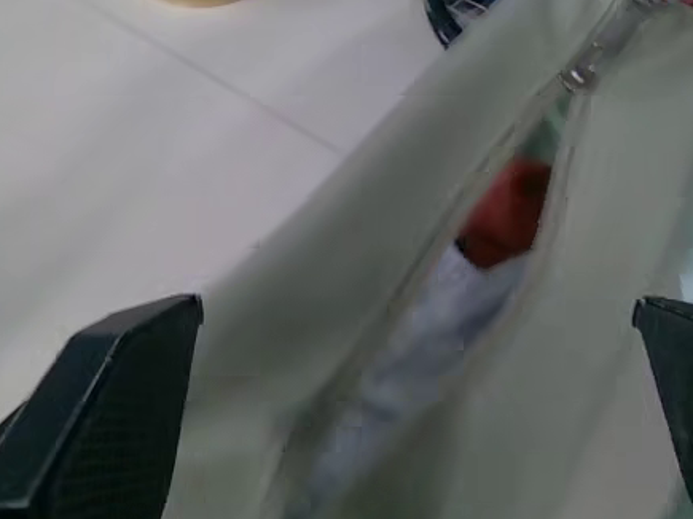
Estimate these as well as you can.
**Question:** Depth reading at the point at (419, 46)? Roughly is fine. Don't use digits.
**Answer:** Forty-three centimetres.

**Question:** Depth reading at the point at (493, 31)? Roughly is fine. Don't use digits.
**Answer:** Nineteen centimetres.

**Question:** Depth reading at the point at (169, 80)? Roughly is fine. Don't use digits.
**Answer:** Forty-one centimetres.

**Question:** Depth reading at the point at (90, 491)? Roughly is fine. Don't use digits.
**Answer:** Six centimetres.

